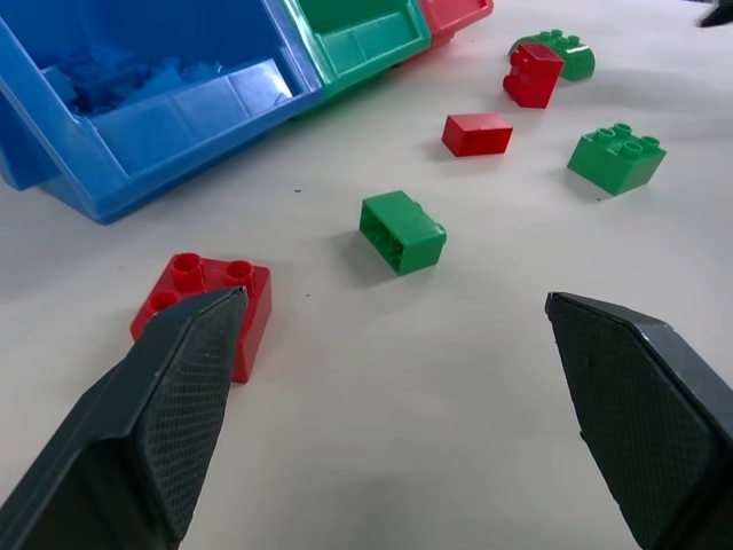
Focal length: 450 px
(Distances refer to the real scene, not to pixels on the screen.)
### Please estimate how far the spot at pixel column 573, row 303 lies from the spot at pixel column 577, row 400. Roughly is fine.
~2 cm

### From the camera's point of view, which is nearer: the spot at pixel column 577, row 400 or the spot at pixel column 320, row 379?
The spot at pixel column 577, row 400

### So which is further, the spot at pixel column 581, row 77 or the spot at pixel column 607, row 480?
The spot at pixel column 581, row 77

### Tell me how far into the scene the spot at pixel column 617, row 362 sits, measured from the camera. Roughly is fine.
~7 cm

